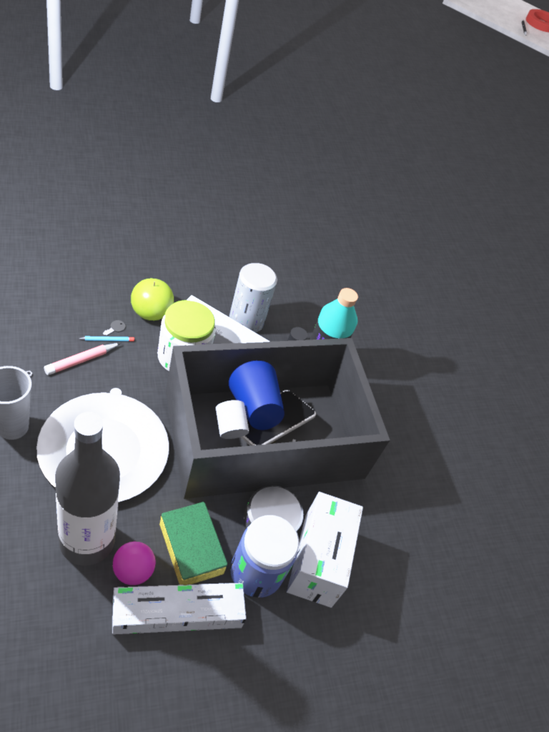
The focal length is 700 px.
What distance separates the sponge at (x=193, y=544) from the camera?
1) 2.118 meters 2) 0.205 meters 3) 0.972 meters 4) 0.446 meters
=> 3
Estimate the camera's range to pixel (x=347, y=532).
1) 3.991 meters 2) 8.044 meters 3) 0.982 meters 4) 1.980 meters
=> 3
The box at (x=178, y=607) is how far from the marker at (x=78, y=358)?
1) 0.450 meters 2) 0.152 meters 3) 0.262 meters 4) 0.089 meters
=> 1
